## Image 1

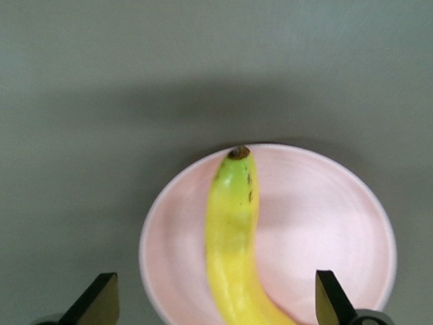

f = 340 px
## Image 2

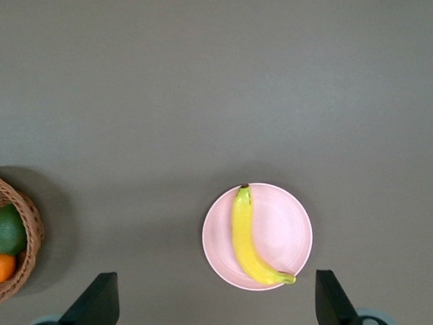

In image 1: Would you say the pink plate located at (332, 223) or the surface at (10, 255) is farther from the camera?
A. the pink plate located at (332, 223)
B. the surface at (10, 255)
B.
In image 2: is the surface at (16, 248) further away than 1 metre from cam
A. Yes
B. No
B.
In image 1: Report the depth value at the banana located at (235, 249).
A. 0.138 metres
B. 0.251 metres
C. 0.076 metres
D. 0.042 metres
B.
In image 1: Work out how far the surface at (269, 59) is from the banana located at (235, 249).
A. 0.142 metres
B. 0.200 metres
A.
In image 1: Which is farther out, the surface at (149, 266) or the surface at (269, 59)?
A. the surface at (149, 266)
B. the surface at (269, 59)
A.
